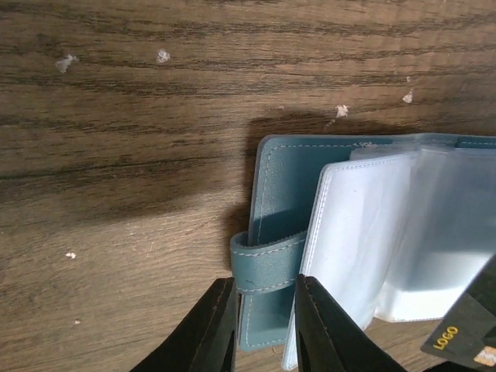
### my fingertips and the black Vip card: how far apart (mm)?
About 100 mm straight-line.

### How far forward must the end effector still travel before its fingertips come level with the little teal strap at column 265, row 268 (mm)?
Close to 23 mm.

